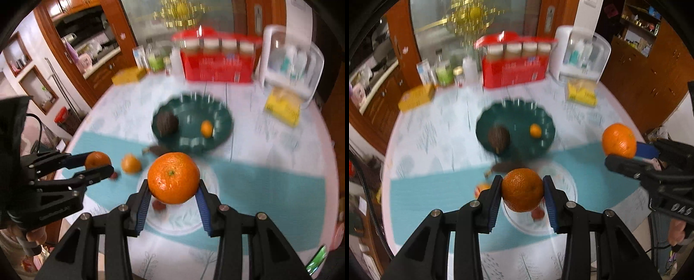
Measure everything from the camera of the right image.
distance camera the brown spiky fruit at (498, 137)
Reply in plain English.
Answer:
Relative to the camera, the brown spiky fruit at (498, 137) sits at a depth of 33.7 cm.
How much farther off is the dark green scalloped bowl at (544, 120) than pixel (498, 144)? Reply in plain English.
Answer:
In this image, the dark green scalloped bowl at (544, 120) is behind pixel (498, 144) by roughly 9.0 cm.
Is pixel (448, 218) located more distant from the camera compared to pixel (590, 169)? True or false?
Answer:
False.
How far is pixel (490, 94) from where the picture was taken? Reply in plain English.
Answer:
The distance between the lens and pixel (490, 94) is 50.0 cm.
